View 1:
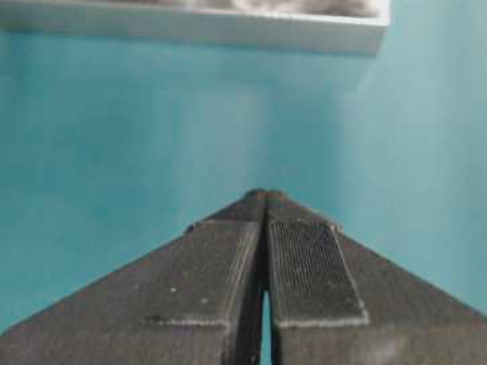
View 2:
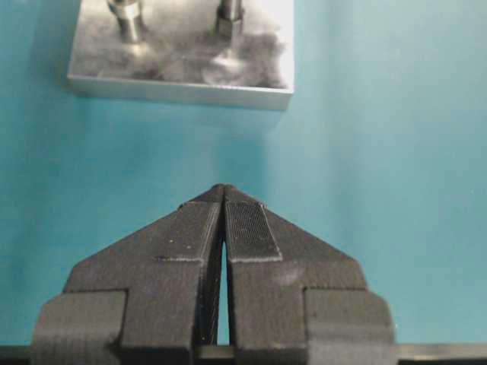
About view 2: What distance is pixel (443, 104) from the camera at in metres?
Close to 0.35 m.
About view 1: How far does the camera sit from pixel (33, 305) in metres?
0.30 m.
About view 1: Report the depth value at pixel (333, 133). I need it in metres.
The depth is 0.32 m.
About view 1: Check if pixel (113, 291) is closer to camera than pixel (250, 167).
Yes.
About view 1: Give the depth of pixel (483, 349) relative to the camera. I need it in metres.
Close to 0.08 m.
